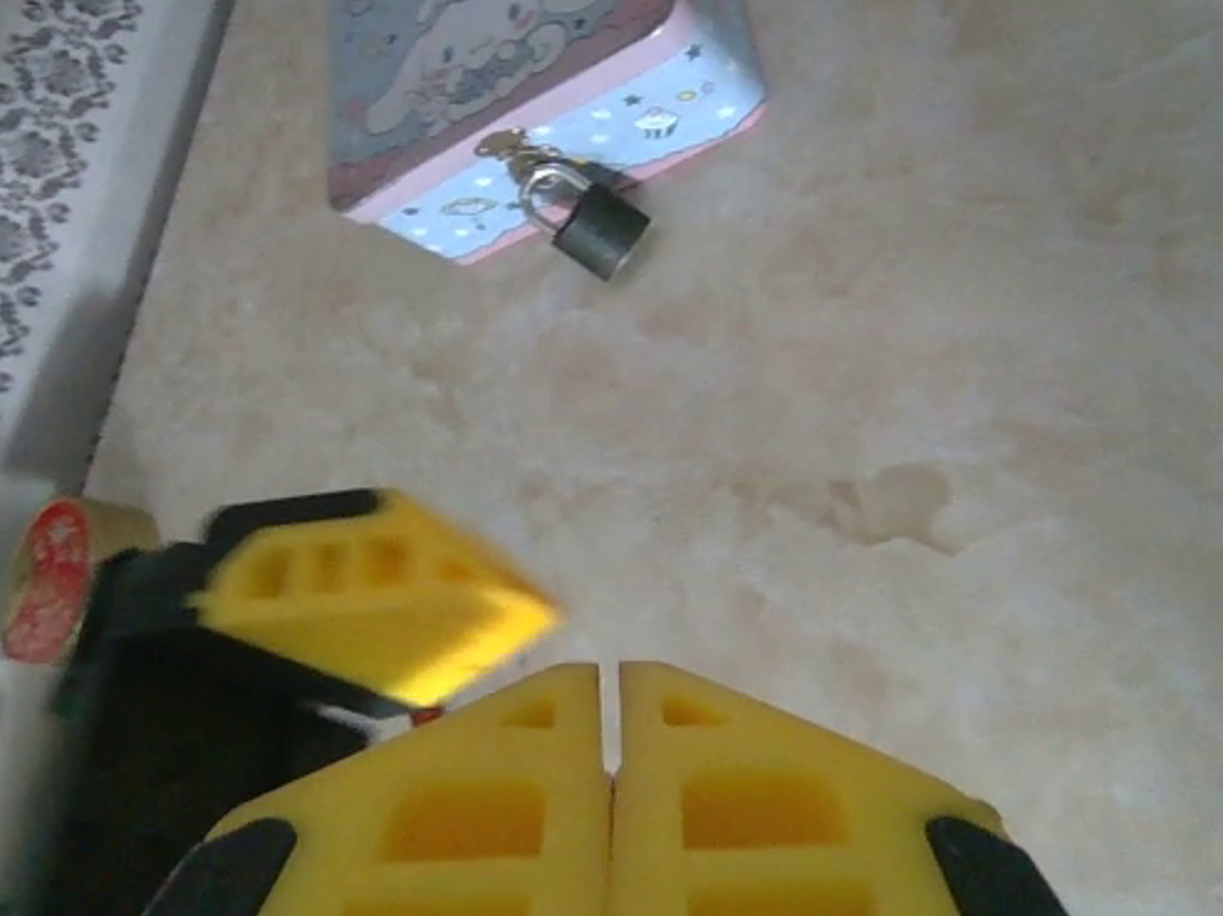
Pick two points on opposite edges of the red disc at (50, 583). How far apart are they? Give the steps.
Physical size ≈ 10.3 cm
Edges: (0, 641), (119, 506)
Size in pixels = √((119 - 0)² + (641 - 506)²) = 180 px
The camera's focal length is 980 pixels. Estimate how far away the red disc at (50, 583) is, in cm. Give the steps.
Depth = focal length · physical size / size in pixels = 980 · 10.3 / 180 = 56.1 cm
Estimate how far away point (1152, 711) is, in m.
0.252
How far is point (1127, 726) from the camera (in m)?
0.254
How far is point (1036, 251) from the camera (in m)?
0.303
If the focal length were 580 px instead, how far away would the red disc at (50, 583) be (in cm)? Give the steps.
Depth = focal length · physical size / size in pixels = 580 · 10.3 / 180 = 33.2 cm
